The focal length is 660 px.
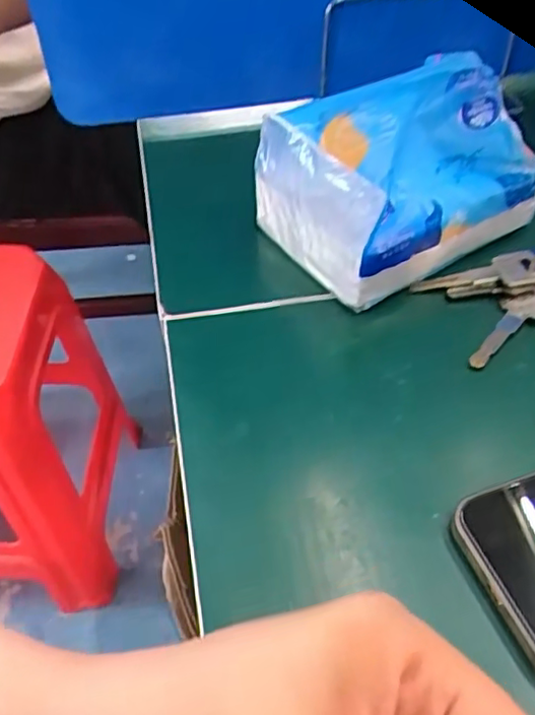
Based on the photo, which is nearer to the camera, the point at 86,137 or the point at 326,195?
the point at 326,195

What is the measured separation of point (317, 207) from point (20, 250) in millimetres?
578

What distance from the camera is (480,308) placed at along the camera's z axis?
35.5cm

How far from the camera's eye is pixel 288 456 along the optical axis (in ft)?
1.01

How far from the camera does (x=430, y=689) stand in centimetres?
13.9

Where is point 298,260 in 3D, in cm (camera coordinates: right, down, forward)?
(1.7, -5.4, 36.8)

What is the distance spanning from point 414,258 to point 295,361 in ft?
0.27

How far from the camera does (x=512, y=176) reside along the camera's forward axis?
1.197 feet

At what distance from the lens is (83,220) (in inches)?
35.48

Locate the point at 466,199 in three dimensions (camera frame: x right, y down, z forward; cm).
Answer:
(10.3, -8.2, 34.5)

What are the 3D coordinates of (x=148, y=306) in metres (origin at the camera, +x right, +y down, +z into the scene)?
(-0.189, -0.081, 1.051)

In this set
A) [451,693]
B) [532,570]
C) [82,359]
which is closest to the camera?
[451,693]

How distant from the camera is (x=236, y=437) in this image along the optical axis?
1.042 ft

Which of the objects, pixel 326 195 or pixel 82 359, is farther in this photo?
pixel 82 359

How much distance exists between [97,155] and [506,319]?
58.0cm

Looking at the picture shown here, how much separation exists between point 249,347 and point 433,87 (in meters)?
0.17

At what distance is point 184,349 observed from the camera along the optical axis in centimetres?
34.4

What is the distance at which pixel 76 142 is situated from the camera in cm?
75.2

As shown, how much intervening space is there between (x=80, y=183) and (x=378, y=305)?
1.923 feet

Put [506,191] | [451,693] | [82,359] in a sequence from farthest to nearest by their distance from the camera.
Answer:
[82,359] → [506,191] → [451,693]

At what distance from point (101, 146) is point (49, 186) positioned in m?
0.11

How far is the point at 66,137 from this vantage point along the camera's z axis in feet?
2.44

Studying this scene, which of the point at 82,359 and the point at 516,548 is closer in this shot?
the point at 516,548
